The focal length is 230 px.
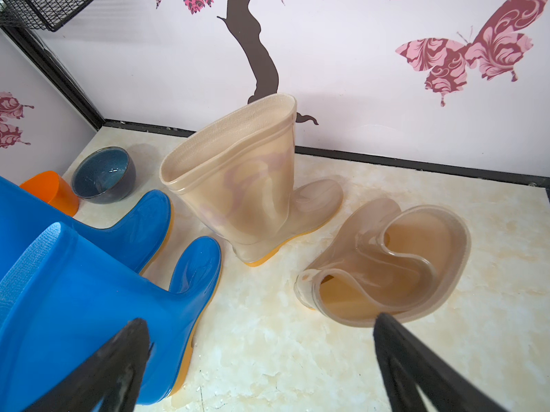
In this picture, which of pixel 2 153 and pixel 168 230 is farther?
pixel 2 153

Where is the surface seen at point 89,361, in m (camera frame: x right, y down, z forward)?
(-0.057, 0.045, 0.069)

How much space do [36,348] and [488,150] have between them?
0.743 metres

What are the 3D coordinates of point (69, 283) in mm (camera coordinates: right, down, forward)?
(-194, 69, 209)

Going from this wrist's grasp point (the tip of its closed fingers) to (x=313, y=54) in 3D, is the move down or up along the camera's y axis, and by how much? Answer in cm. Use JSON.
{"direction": "up", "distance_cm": 31.2}

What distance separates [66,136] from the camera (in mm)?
659

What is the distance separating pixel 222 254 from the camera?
465 mm

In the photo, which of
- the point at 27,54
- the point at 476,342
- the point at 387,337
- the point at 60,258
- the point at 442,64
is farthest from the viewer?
the point at 27,54

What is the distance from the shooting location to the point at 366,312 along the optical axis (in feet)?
0.543

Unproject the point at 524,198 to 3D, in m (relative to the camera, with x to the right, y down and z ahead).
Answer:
(0.469, -0.014, 0.466)

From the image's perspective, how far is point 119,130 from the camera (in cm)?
67.3

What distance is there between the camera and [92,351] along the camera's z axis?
0.231 meters

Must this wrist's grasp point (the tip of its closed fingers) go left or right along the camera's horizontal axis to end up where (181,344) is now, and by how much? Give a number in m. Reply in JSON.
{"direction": "left", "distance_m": 0.135}

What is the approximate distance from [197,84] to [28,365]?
534mm

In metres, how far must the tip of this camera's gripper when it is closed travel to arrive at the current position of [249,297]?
0.347

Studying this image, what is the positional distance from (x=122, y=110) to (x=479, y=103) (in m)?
0.878

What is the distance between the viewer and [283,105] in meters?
0.257

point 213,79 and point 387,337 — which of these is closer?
point 387,337

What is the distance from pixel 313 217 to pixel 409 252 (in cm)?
25.3

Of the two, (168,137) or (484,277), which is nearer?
(484,277)

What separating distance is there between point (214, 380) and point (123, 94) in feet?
2.273

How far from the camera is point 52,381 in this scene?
199 mm

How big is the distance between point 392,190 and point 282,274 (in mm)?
283

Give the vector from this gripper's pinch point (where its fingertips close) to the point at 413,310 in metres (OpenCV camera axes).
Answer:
(0.098, 0.018, 0.068)

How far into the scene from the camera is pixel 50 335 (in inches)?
7.80

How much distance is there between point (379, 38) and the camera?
38.7 centimetres

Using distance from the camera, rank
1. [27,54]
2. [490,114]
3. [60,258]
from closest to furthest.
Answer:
1. [60,258]
2. [490,114]
3. [27,54]
